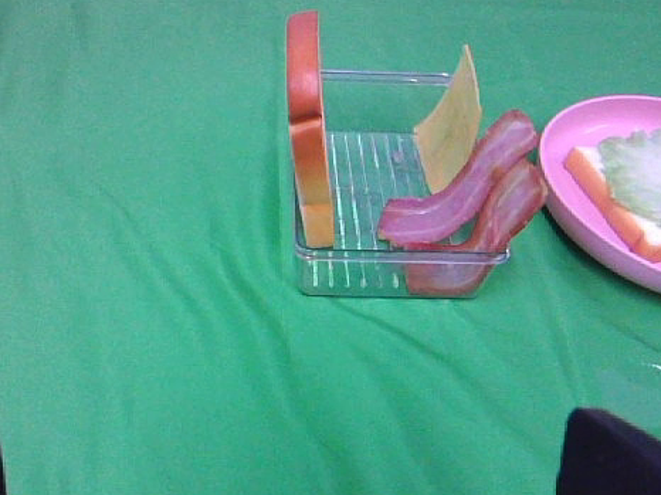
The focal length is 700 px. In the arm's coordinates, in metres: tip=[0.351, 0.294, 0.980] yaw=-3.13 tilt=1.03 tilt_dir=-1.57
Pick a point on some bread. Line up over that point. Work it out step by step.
Bread: at (308, 104)
Going straight down, the gripper lands: below the image
Offset right in the image ≈ 0.023 m
Offset up in the image ≈ 0.285 m
Image right, in the arm's axes = (cos(yaw), sin(yaw)) = (cos(-3.13), sin(-3.13)) = (-1.000, -0.012)
Image up, in the arm's axes = (-sin(yaw), cos(yaw)) = (0.012, -1.000)
Move = offset right × image right + offset up × image up = 0.023 × (-1.000, -0.012) + 0.285 × (0.012, -1.000) = (-0.020, -0.285) m
Goal = tip + move = (0.351, 0.294) + (-0.020, -0.285) = (0.331, 0.009) m
Length of the move = √((-0.020)² + (-0.285)²) = 0.286 m
Lined up before moving (within 0.02 m)? 0.286 ≥ 0.02, so no
